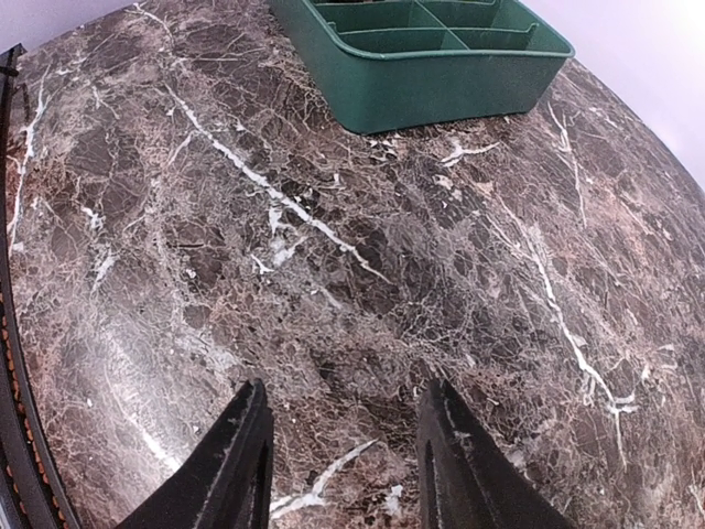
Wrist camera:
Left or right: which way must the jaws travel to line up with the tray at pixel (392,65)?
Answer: Right
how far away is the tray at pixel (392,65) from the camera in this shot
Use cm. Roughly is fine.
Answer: 22 cm
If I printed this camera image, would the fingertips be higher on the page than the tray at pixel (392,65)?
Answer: No
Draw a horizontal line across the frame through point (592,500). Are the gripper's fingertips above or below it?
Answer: Above
